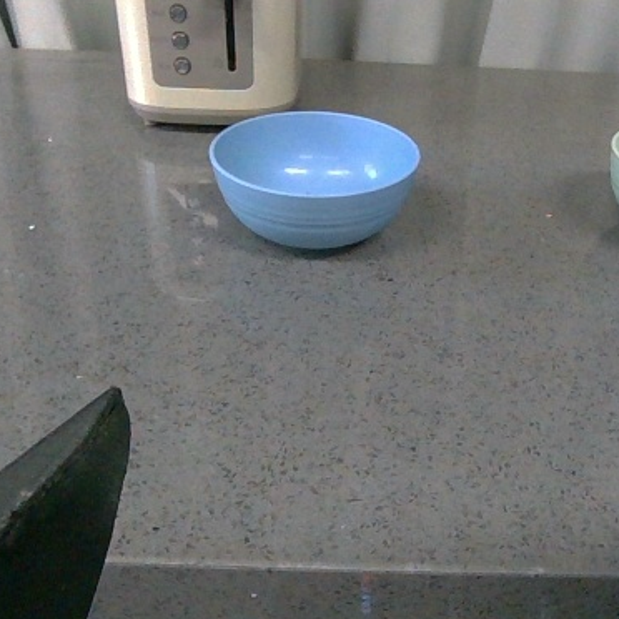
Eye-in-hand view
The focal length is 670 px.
1. distance from fingertips to the blue bowl @ (313,180) (centimetres)? Roughly is fine. Tell me briefly.
My estimate: 39 centimeters.
